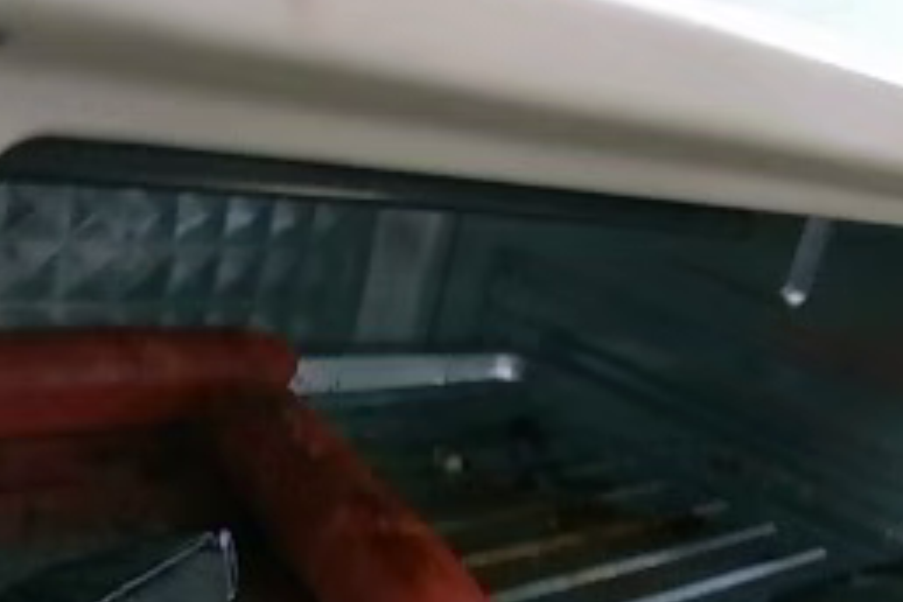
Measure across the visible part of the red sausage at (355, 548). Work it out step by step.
Real size ≈ 2.2 cm
Edges: (306, 583), (410, 511)
Size in the image = √((410 − 306)² + (583 − 511)²) = 126 px
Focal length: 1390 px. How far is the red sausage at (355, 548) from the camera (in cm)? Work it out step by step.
Depth = focal length × real size / size in the image = 1390 × 2.2 / 126 = 24.3 cm
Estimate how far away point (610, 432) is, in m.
0.391
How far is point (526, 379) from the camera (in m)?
0.424
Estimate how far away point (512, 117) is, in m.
0.118
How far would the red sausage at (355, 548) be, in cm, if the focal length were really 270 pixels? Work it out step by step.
Depth = focal length × real size / size in the image = 270 × 2.2 / 126 = 4.7 cm
